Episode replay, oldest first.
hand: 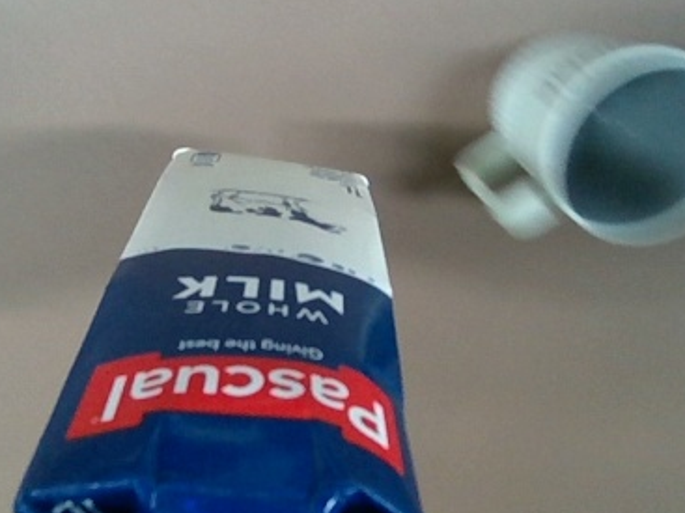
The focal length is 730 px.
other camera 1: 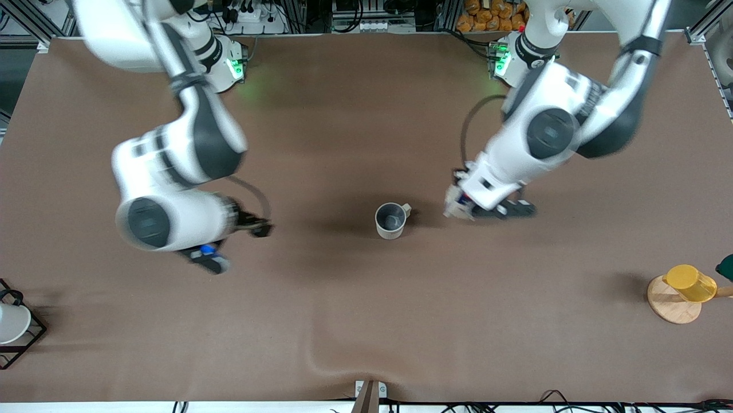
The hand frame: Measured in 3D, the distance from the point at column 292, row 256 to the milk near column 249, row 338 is three centimetres.
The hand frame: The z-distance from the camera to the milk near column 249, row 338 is thirteen centimetres.
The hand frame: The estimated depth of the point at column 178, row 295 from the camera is fourteen centimetres.
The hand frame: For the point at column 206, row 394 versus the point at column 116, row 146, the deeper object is the point at column 116, row 146.
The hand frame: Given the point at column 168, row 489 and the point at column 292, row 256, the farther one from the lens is the point at column 292, row 256.
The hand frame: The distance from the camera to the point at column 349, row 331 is fourteen centimetres.
